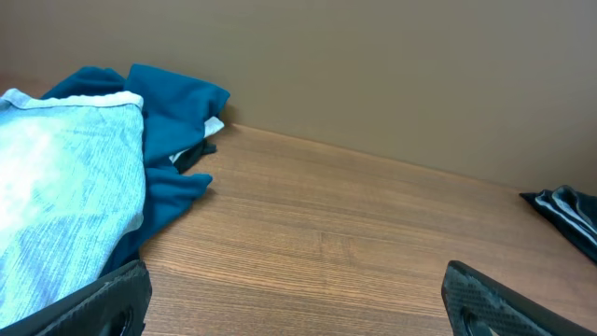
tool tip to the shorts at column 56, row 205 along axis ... 0.14 meters.
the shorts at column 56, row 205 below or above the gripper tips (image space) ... Above.
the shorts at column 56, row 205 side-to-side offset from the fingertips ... 0.21 meters to the left.
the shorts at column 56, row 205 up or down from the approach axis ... Down.
